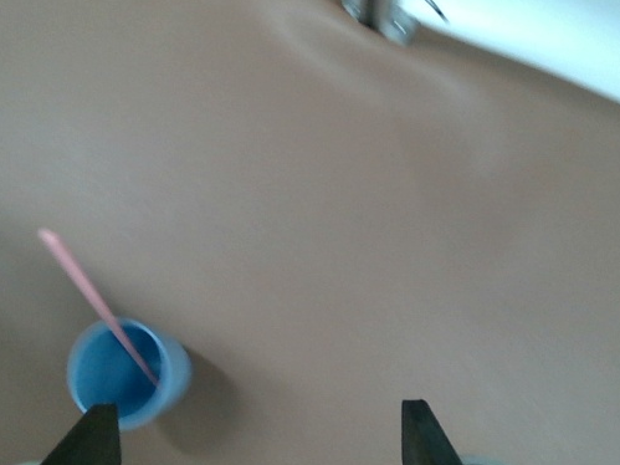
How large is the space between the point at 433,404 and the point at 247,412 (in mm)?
170

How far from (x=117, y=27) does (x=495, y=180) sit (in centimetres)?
46.3

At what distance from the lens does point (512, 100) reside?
0.510 metres

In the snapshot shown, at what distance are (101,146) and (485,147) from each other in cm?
41.1

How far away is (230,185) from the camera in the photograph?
1.648ft

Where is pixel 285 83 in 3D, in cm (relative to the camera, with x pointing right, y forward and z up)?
(-2.8, 52.8, 16.3)

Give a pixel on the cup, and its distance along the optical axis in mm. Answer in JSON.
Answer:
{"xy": [127, 371], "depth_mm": 430}

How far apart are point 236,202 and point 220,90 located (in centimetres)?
13.3

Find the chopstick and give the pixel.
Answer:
(93, 296)

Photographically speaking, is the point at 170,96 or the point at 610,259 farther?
the point at 170,96

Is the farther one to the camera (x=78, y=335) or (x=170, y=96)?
(x=170, y=96)

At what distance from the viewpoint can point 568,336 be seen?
0.448m

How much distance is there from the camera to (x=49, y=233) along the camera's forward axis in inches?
19.54

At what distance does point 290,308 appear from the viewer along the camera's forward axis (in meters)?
0.468

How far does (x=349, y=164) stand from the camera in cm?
50.1

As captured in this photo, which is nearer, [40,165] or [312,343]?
[312,343]

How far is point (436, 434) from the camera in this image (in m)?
0.125

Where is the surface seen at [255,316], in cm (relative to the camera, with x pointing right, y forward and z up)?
(-5.4, 46.8, -8.2)

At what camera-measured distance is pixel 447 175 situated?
49.3 centimetres
